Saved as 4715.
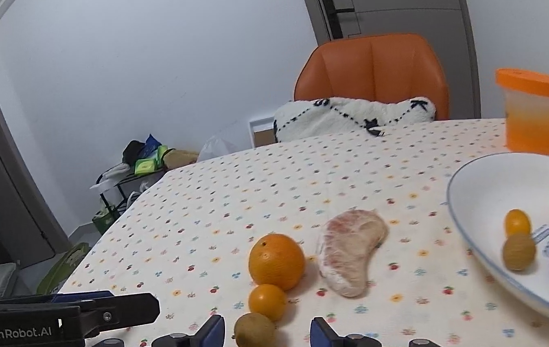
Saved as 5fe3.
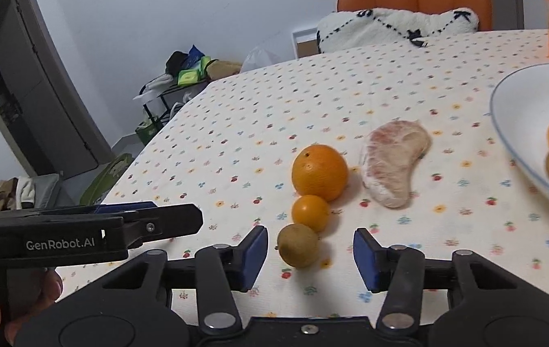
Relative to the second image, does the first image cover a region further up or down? up
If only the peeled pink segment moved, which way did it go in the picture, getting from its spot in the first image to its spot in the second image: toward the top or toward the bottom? toward the top
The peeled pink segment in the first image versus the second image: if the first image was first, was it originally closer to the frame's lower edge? yes
